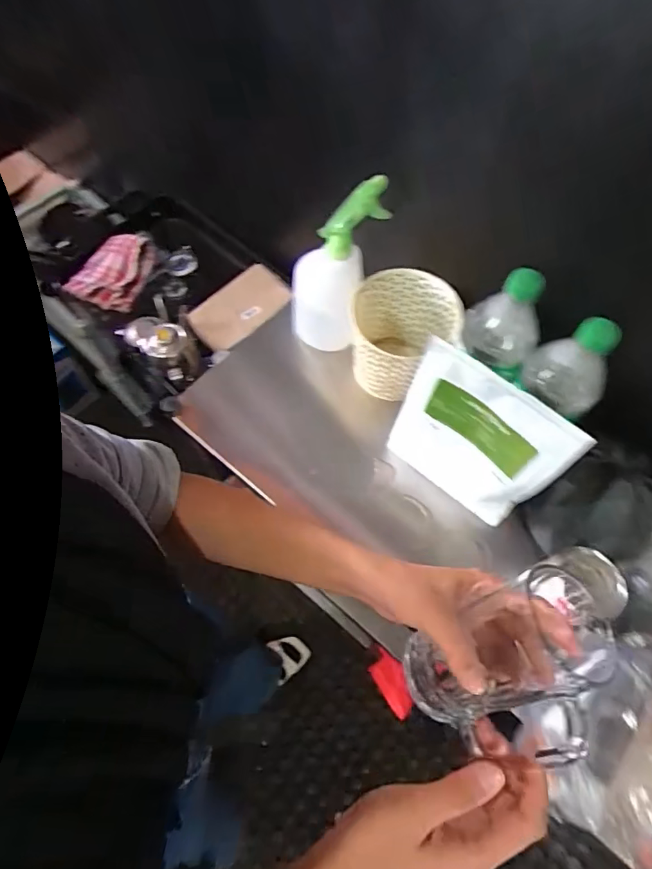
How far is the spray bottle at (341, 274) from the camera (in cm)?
67.5
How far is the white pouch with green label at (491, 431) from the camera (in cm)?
58.7
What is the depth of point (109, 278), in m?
0.89
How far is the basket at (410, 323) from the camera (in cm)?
70.8
